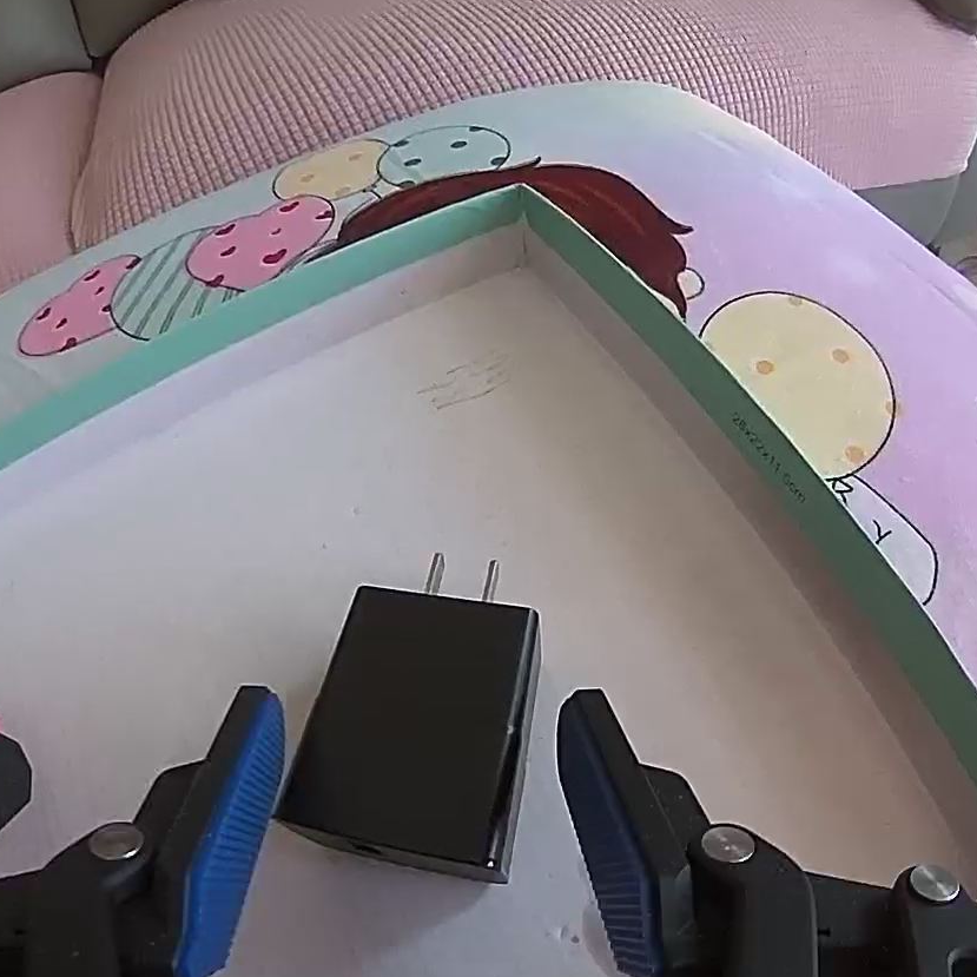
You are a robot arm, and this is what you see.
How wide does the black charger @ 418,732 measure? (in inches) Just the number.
1.5
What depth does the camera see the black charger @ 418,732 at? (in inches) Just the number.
4.9
